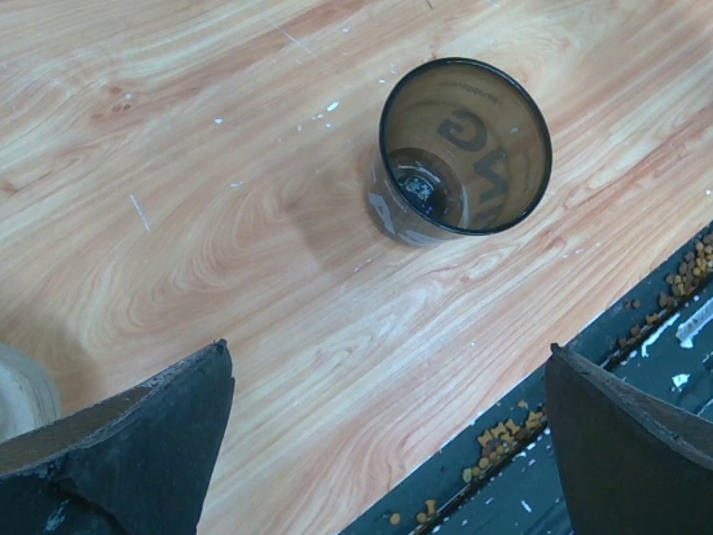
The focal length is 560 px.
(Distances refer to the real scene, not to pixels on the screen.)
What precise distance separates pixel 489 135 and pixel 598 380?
0.22 metres

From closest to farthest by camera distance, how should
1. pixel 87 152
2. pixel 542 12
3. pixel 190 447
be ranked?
1. pixel 190 447
2. pixel 87 152
3. pixel 542 12

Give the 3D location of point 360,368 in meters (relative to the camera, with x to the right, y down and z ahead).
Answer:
(0.003, 0.060, 0.331)

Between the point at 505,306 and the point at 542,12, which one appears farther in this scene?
the point at 542,12

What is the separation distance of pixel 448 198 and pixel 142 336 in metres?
0.20

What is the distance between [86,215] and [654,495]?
0.31m

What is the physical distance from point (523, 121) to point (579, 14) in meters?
0.19

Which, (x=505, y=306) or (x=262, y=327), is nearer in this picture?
(x=262, y=327)

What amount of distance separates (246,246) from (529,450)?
0.21 metres

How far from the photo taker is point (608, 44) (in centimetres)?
41.3

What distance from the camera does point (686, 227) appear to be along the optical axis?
39.8cm

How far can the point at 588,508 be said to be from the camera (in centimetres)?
11.0

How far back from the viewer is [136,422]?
94mm

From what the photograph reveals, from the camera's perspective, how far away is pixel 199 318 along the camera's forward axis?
12.51 inches

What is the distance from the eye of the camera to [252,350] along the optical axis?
0.32 meters

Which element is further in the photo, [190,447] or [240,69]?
[240,69]

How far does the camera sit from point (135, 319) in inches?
12.23

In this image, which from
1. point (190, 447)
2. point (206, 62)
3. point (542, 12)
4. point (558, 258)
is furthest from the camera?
point (542, 12)

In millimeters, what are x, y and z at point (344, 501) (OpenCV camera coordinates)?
(-6, 134, 314)

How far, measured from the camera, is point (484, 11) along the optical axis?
1.295 feet

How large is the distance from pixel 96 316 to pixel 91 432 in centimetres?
24.0

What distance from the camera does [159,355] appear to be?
12.19 inches

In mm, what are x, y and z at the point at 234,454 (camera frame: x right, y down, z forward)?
(-66, 103, 308)
